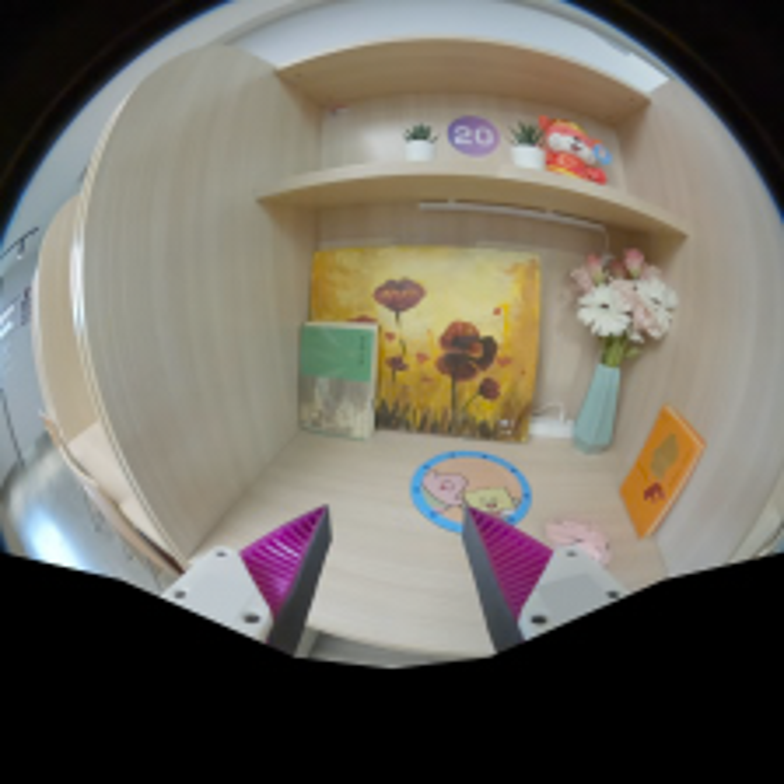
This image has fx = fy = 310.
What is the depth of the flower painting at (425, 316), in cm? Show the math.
Actual span ~ 39.3 cm
Endpoints: (425, 246), (425, 432)
Apparent span = 432 - 246 = 186 px
Distance = focal length * actual span / apparent span = 310 * 39.3 / 186 = 65.5 cm
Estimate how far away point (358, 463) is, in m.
0.583
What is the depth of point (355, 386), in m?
0.633
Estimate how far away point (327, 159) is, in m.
0.570
